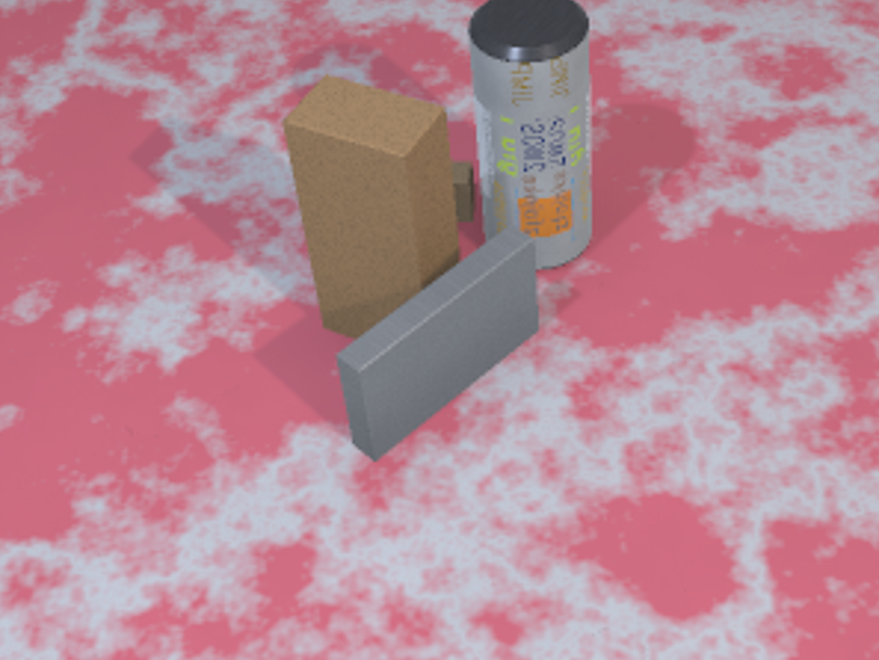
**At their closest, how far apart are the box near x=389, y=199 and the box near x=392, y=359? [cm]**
0.7 cm

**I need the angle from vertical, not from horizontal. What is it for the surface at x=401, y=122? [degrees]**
90 degrees

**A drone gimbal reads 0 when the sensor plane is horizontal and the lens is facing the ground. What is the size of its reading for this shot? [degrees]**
43 degrees

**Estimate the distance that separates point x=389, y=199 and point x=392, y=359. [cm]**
6.7 cm

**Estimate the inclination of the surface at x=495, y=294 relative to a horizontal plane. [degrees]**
90 degrees

